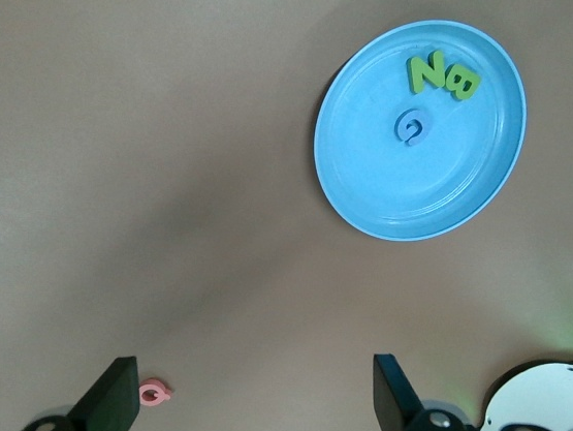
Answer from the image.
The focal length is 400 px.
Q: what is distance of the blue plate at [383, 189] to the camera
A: 15.4 in or so.
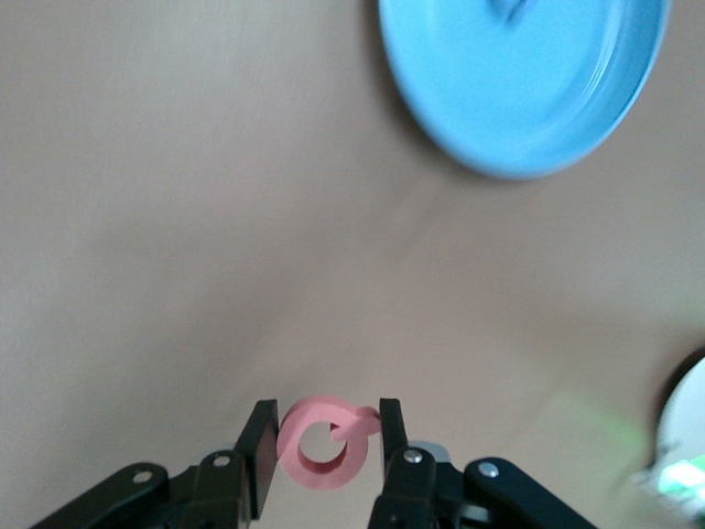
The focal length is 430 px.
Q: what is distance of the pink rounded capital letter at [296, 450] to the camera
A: 6.1 in or so.
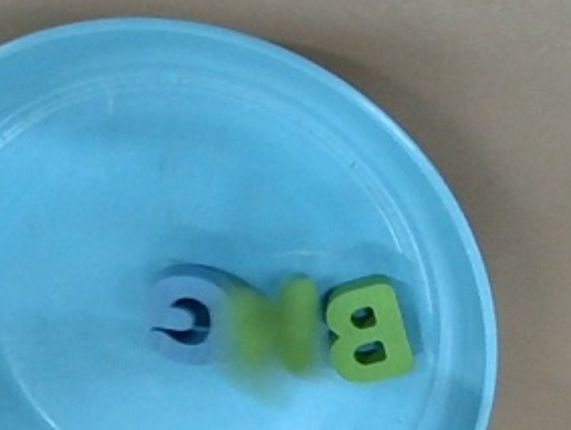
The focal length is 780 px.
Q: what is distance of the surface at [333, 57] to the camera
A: 8.8 in or so.
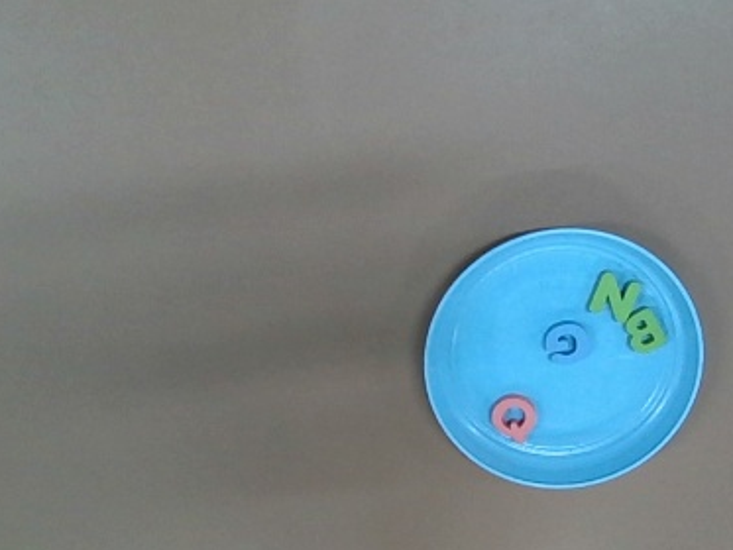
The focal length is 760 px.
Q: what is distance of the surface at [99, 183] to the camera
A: 21.9 in or so.
